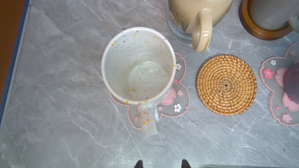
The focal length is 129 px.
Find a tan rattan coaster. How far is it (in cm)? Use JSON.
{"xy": [226, 85], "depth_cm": 23.8}
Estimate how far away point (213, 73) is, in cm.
24.2
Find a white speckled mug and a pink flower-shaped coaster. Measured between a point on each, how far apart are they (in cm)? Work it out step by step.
White speckled mug: pixel (138, 67), depth ≈ 24.6 cm
Pink flower-shaped coaster: pixel (179, 102), depth ≈ 24.0 cm
Offset across the image ≈ 10.0 cm
Depth offset = 24.6 − 24.0 = 0.6 cm
Distance = √(offset across the image² + depth offset²) = √(10.0² + 0.6²) = 10.0 cm
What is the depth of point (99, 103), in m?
0.248
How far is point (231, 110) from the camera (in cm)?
23.0
